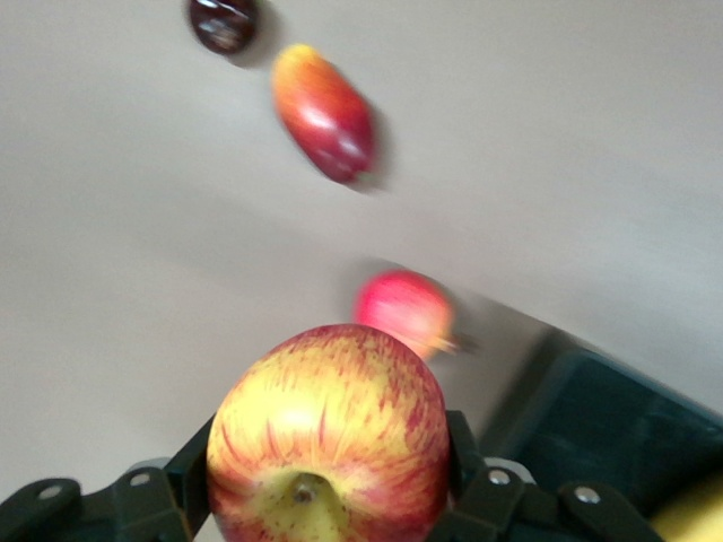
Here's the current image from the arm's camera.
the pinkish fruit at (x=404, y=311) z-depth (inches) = 13.3
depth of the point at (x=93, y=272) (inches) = 18.5
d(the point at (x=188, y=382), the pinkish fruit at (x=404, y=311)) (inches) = 10.6
